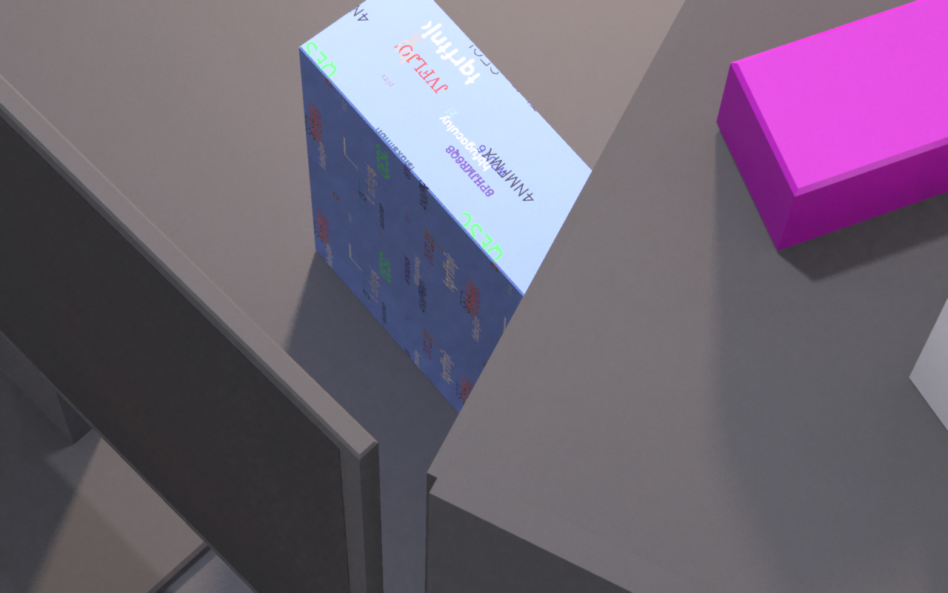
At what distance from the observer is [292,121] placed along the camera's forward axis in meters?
1.311

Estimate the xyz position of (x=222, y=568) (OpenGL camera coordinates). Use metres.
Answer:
(-0.121, -0.131, -1.214)

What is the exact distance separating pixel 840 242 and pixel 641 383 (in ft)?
0.250

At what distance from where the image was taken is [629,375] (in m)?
0.737

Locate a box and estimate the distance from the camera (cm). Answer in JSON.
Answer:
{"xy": [429, 182], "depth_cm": 106.4}

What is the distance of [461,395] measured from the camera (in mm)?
1221

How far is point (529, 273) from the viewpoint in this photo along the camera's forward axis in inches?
41.27

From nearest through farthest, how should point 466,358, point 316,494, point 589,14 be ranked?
point 316,494, point 466,358, point 589,14

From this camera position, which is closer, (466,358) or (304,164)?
(466,358)

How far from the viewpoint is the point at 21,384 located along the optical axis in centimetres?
122.5

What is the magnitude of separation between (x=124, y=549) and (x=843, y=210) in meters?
0.558

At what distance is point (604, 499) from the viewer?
0.722 m

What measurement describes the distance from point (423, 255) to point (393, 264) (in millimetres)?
52

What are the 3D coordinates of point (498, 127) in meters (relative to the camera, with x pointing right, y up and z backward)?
(0.011, 0.072, -1.075)

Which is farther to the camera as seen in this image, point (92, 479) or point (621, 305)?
point (92, 479)

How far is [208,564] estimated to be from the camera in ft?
3.983

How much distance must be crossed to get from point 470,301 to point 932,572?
42.4cm

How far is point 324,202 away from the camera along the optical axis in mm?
1211
